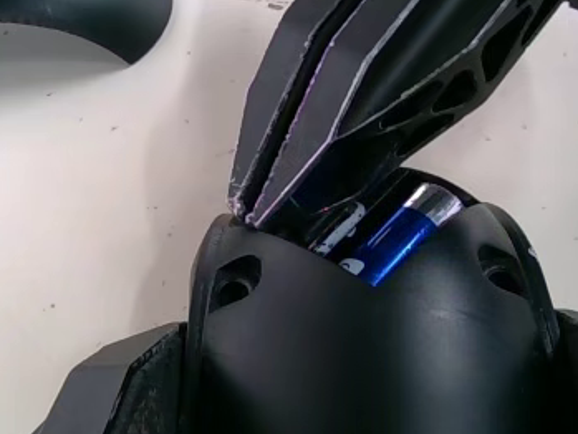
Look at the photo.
Judging by eye, the surface at (x=239, y=429) is eight centimetres from the camera.
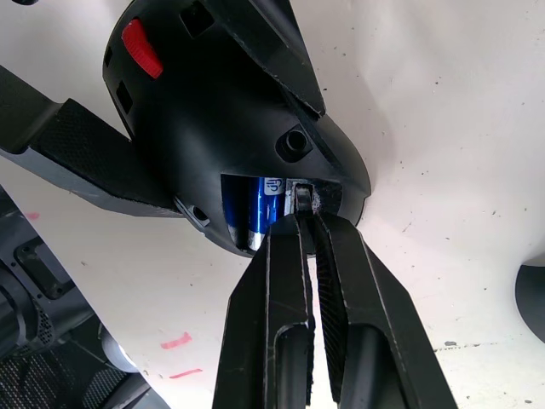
Judging by eye, the surface at (x=520, y=136) is ten centimetres from the camera.
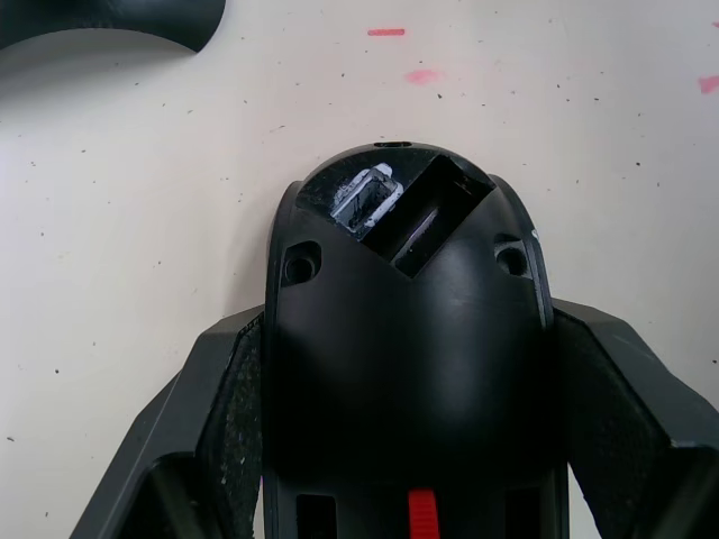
Judging by eye, the surface at (x=473, y=104) is twelve centimetres from the camera.
